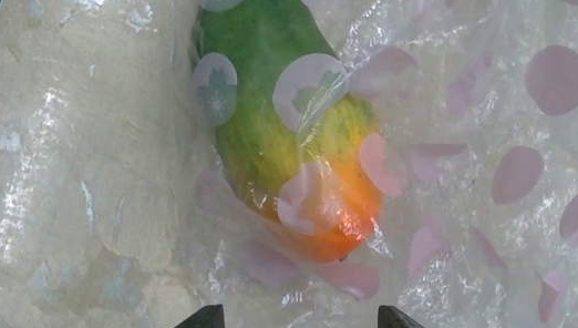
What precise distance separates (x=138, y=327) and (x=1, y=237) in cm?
6.8

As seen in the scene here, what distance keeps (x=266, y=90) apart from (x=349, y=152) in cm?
3.6

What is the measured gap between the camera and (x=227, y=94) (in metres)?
0.166

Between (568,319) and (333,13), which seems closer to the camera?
(333,13)

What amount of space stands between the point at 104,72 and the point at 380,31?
4.76 inches

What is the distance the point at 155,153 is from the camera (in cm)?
21.4

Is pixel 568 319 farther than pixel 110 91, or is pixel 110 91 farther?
pixel 568 319

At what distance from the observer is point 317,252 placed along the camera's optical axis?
0.180 meters

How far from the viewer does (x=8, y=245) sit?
203 mm

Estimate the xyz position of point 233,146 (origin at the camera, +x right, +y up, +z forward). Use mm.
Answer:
(-19, 6, 167)

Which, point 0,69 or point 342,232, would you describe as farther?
point 0,69

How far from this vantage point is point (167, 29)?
0.711 feet

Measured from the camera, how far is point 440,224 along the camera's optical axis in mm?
227

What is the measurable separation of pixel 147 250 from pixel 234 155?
7.5 cm

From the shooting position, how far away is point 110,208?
210mm

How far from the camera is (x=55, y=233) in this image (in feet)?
0.676

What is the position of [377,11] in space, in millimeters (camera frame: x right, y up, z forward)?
(29, 50, 159)

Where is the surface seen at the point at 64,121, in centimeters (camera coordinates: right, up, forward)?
(-9.5, 1.8, 20.8)

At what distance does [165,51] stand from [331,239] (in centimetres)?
11.2

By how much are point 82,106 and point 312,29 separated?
0.109m

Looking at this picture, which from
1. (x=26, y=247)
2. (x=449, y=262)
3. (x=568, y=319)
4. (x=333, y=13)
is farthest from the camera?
(x=568, y=319)

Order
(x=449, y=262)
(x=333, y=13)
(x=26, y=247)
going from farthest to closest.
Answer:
(x=449, y=262), (x=26, y=247), (x=333, y=13)

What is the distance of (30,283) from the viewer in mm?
204
